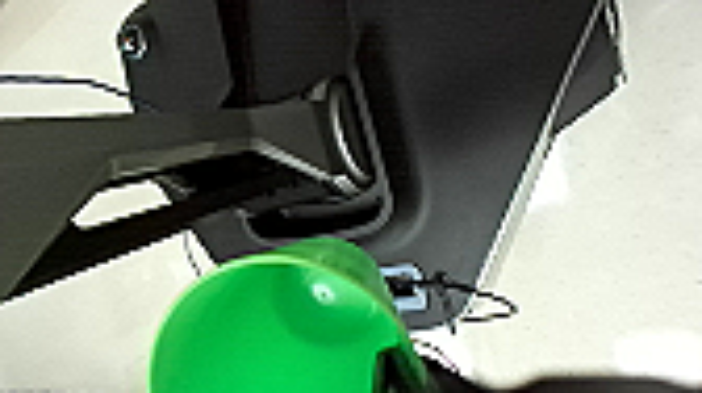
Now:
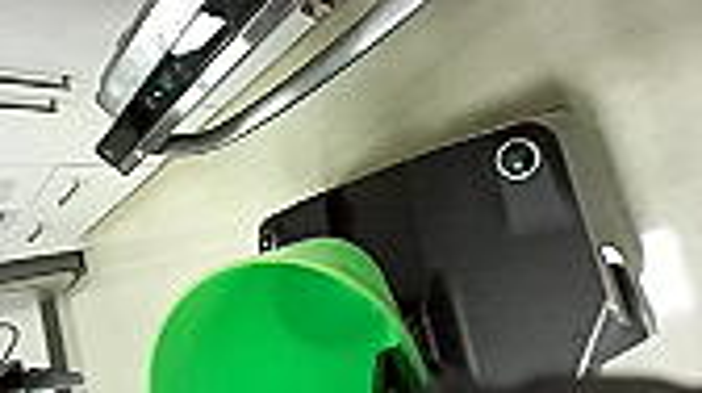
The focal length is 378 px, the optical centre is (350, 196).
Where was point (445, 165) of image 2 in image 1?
out of view
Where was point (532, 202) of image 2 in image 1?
out of view
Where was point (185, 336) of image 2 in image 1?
moved
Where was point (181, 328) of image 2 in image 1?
moved
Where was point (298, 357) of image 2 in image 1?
moved
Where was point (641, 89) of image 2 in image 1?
out of view
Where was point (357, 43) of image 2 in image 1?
out of view
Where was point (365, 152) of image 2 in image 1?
out of view
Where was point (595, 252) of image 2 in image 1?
out of view
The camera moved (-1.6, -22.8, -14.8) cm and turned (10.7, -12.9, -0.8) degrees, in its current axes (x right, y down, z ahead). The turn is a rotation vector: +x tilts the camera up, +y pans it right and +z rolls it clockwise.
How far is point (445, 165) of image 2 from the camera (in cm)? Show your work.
Same point in image 1: out of view, so can't triangulate
Depth ≈ 57.3 cm
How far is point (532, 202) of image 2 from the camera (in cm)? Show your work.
Same point in image 1: out of view, so can't triangulate
Depth ≈ 49.6 cm
